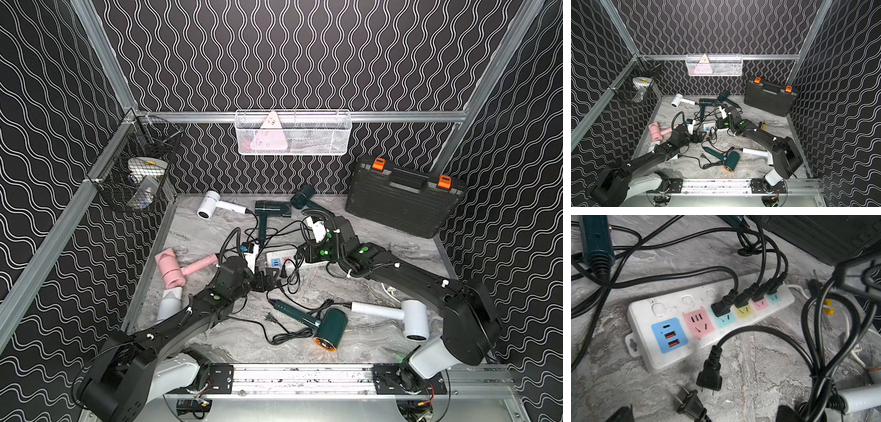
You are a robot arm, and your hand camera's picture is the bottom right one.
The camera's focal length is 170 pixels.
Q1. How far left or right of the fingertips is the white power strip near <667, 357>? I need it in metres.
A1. That's 0.042 metres to the left.

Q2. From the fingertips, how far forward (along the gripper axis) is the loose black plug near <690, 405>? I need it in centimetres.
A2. 6.4 centimetres from the fingertips.

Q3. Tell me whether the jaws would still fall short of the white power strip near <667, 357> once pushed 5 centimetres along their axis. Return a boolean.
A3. true

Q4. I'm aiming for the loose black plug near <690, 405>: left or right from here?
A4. Left for the loose black plug near <690, 405>.

